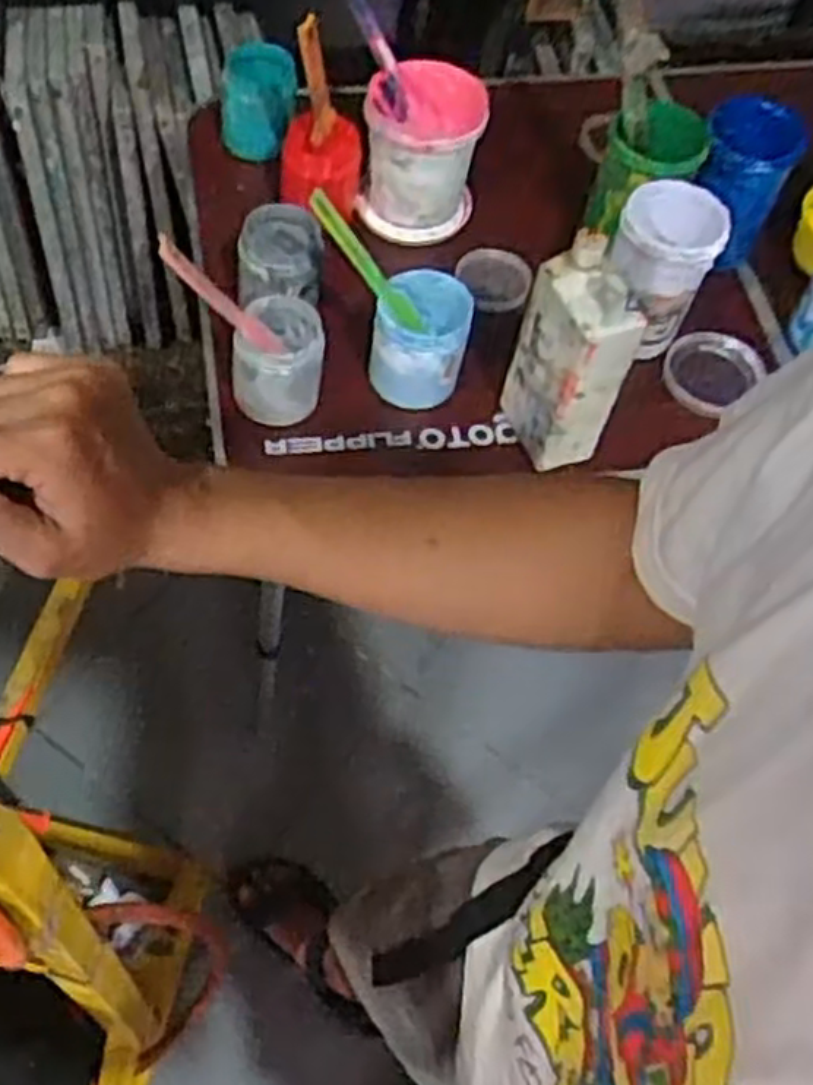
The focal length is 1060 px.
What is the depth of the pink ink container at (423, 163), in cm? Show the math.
Edges: (423, 59), (423, 244)
Real size ≈ 20.3 cm
Size in the image = 244 - 59 = 185 px
Distance = focal length × real size / size in the image = 1060 × 20.3 / 185 = 116.3 cm
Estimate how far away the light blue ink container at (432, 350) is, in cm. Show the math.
Edges: (423, 268), (422, 410)
Real size ≈ 14.0 cm
Size in the image = √((423 - 422)² + (410 - 268)²) = 142 px
Distance = focal length × real size / size in the image = 1060 × 14.0 / 142 = 104.5 cm
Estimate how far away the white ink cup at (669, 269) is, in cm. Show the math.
Edges: (723, 203), (635, 358)
Real size ≈ 17.6 cm
Size in the image = √((723 - 635)² + (358 - 203)²) = 178 px
Distance = focal length × real size / size in the image = 1060 × 17.6 / 178 = 104.8 cm
